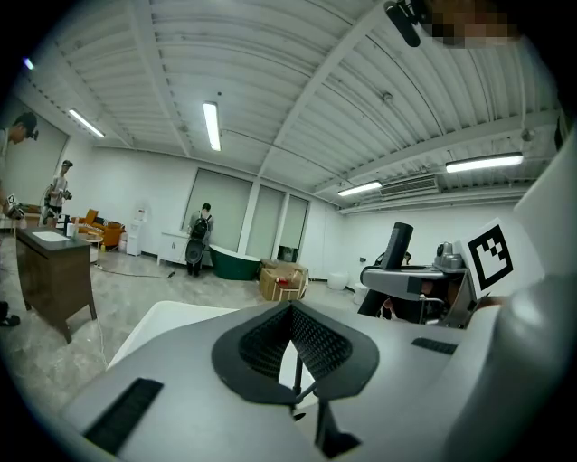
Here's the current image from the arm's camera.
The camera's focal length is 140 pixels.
[request] Could you estimate how far the spot at (295, 158) is from the camera?
(A) 9.1 feet (B) 4.5 feet (C) 2.2 feet (D) 18.6 feet
[reply] (A)
[request] Find the real distance, not the image one, between the spot at (232, 212) and the spot at (212, 167).
(A) 3.3 feet (B) 4.6 feet (C) 6.4 feet
[reply] (B)
[request] Depth reading at the spot at (345, 260)?
(A) 3.4 feet (B) 14.1 feet (C) 6.9 feet (D) 28.7 feet
[reply] (B)
[request] Seen from the camera, which is farther off, the spot at (323, 167) or the spot at (342, 193)?
(A) the spot at (323, 167) (B) the spot at (342, 193)
[reply] (B)
[request] Depth reading at the spot at (331, 176)?
(A) 16.2 feet (B) 10.5 feet
[reply] (B)
[request] how far apart the spot at (295, 158) and the spot at (342, 193)
(A) 4.7 feet (B) 8.0 feet
[reply] (A)
[request] Report the depth value at the spot at (232, 212).
(A) 11.7 feet (B) 50.8 feet (C) 24.3 feet (D) 5.6 feet
[reply] (A)
